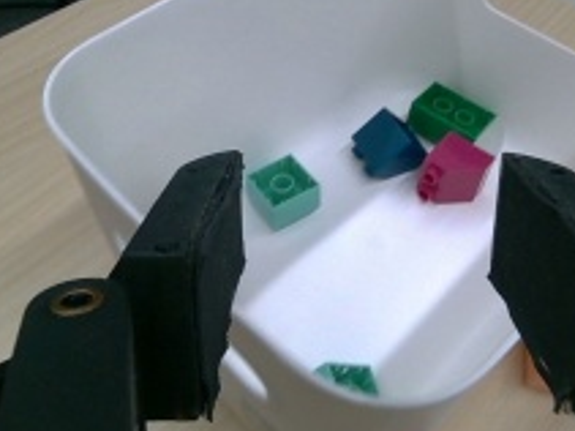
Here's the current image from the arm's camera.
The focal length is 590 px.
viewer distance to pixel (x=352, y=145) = 38.1cm
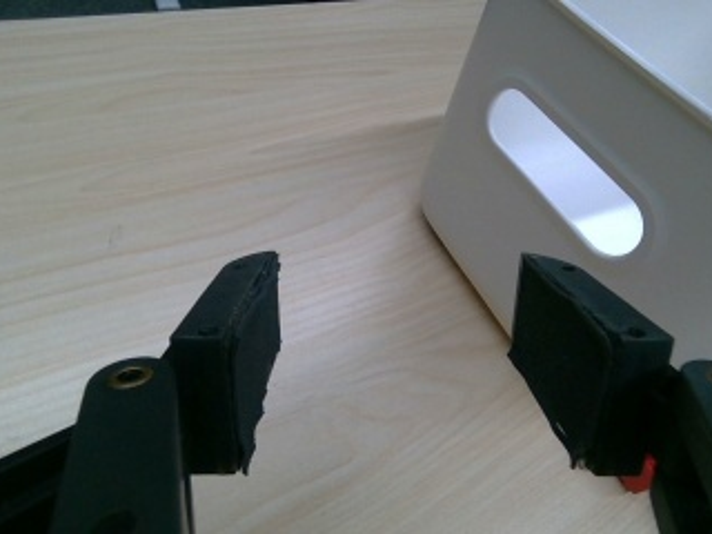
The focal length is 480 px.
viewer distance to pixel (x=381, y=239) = 28.3cm
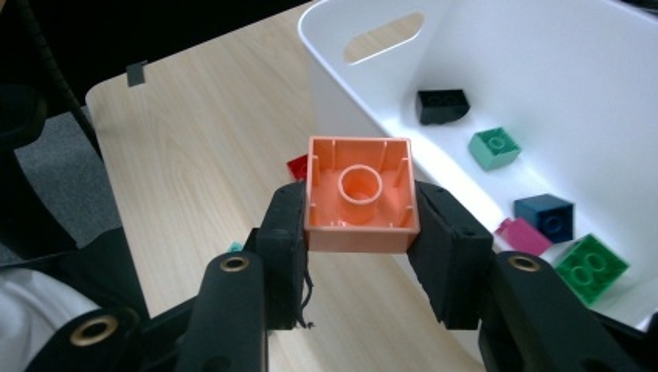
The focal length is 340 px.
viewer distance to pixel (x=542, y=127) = 29.2cm
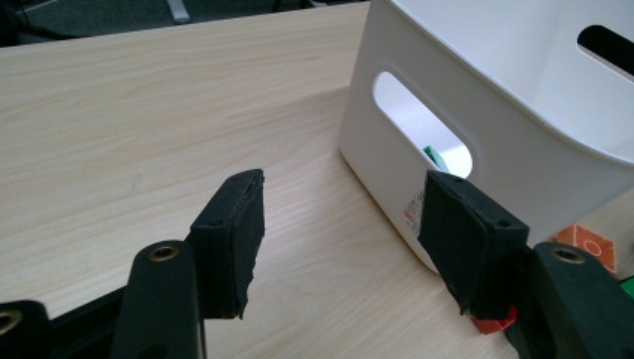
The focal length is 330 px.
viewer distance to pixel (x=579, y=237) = 25.7cm
